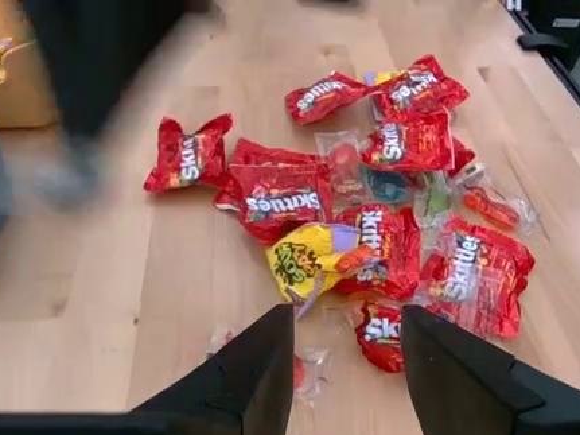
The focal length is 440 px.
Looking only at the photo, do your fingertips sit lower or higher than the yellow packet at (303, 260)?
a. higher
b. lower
b.
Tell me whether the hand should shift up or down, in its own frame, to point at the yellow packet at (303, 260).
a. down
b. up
a.
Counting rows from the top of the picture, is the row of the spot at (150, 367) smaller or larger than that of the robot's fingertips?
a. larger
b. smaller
a.
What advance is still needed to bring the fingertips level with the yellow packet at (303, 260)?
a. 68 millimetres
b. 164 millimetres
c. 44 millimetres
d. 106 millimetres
b.
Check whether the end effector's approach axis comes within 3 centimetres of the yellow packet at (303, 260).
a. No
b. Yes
a.
